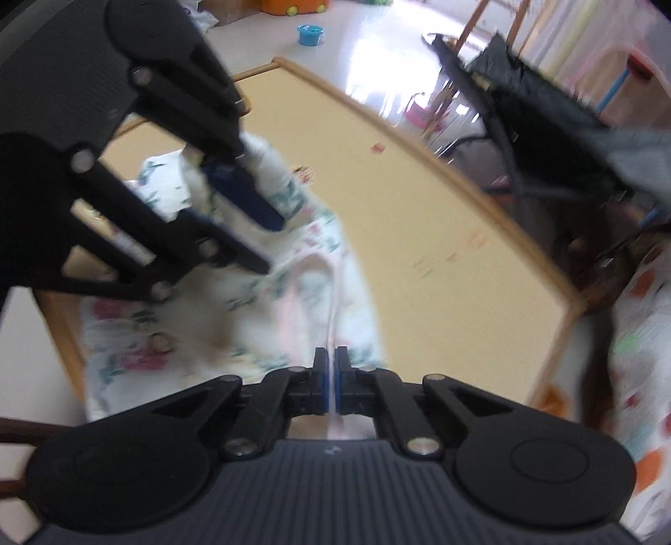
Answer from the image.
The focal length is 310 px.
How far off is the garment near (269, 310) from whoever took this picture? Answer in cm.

Looking through the camera, the garment near (269, 310) is about 19.6 cm away.

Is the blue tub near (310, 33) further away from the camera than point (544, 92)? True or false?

True.

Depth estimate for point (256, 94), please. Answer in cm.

Along the camera's viewing axis, point (256, 94) is 32.3 cm out.

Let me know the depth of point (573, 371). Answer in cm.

Point (573, 371) lies at roughly 77.3 cm from the camera.

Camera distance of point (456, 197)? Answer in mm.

The range from the camera to point (456, 197) is 302 mm.

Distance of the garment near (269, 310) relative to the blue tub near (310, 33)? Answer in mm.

Taking depth into account, the blue tub near (310, 33) and the garment near (269, 310) are 1634 mm apart.

